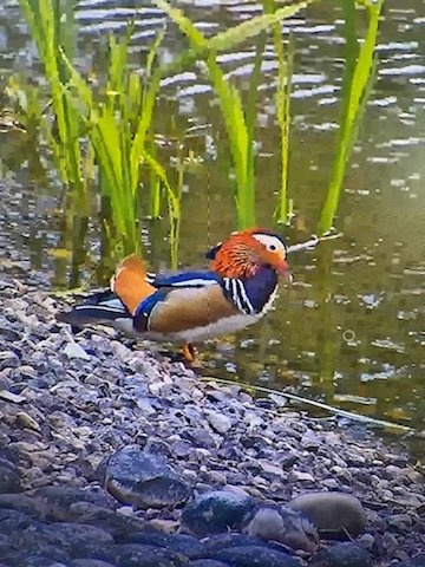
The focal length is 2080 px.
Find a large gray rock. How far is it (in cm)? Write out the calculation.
Location: (144, 480)
Endpoints: (106, 466), (189, 497)
Size in pixels = √((189 − 106)² + (497 − 466)²) = 89 px
True size ≈ 13.2 cm
Distance = focal length × true size ÷ size in pixels = 2080 × 13.2 ÷ 89 = 308.5 cm
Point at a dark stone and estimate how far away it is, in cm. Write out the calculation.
Location: (64, 539)
Endpoints: (11, 535), (112, 542)
Size in pixels = √((112 − 11)² + (542 − 535)²) = 101 px
True size ≈ 14.8 cm
Distance = focal length × true size ÷ size in pixels = 2080 × 14.8 ÷ 101 = 304.8 cm
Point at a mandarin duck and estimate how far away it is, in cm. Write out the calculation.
Location: (191, 294)
Endpoints: (59, 320), (288, 268)
Size in pixels = √((288 − 59)² + (320 − 268)²) = 235 px
True size ≈ 36.8 cm
Distance = focal length × true size ÷ size in pixels = 2080 × 36.8 ÷ 235 = 325.7 cm
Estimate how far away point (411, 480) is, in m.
3.133
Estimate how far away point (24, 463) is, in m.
3.173
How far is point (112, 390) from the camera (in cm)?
328.0
